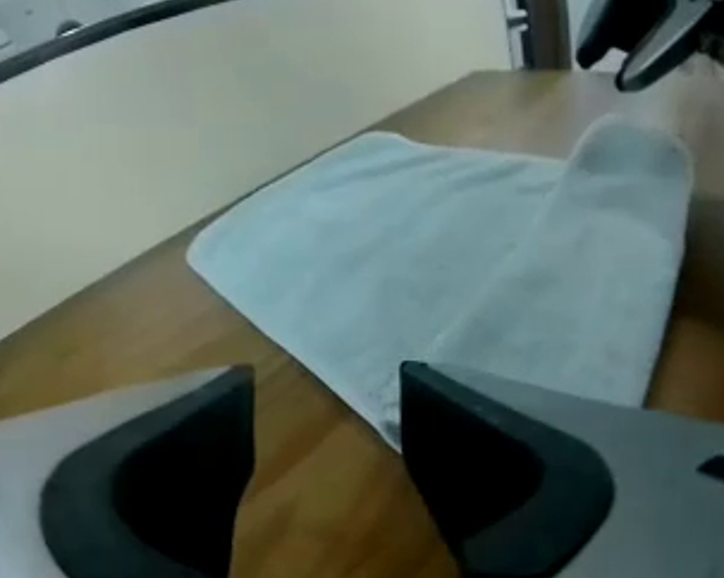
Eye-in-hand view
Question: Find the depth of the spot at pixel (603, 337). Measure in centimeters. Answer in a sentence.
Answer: The spot at pixel (603, 337) lies at roughly 19.6 centimetres from the camera.

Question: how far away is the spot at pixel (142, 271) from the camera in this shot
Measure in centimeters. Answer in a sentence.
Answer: Looking through the camera, the spot at pixel (142, 271) is about 37.3 centimetres away.

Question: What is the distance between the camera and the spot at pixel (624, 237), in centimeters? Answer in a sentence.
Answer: The estimated depth of the spot at pixel (624, 237) from the camera is 24.1 centimetres.

